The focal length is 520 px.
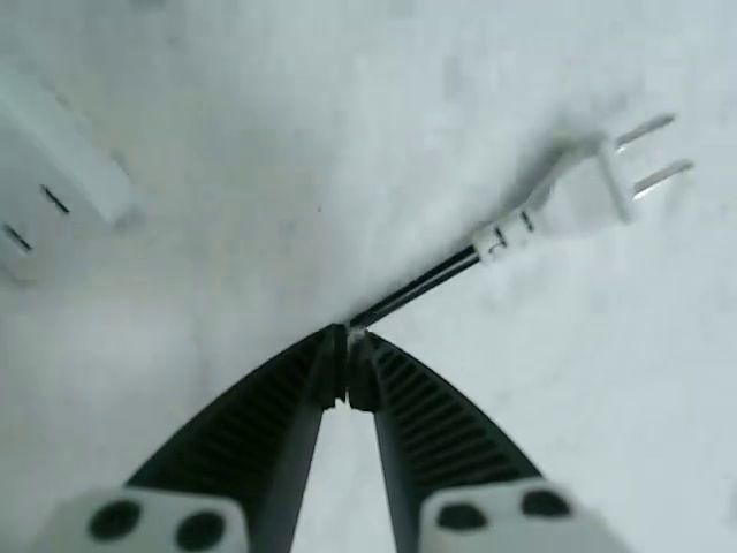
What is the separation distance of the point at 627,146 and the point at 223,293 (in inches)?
4.51

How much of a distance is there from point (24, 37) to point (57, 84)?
0.013m

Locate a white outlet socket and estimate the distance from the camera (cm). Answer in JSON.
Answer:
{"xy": [52, 190], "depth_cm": 13.1}

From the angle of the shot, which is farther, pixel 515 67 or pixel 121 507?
pixel 515 67

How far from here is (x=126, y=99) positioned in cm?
13.0

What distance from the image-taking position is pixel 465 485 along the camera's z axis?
82 mm

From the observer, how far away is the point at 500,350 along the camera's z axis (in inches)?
5.90

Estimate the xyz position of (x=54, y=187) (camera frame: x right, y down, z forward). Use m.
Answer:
(-0.077, -0.020, 0.131)

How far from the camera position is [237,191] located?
0.448 feet

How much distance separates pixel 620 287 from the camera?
14.8cm

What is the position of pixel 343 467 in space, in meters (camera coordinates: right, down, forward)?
(-0.005, 0.059, 0.155)

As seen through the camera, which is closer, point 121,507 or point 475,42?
point 121,507

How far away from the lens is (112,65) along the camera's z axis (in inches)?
5.05

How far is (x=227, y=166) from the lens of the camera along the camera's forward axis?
5.32 inches

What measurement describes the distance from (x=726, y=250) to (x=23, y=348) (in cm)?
19.6

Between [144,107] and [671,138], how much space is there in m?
0.137

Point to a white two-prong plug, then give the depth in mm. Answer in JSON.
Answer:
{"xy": [587, 190], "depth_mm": 141}

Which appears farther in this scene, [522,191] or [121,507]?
[522,191]

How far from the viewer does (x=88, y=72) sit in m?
0.128
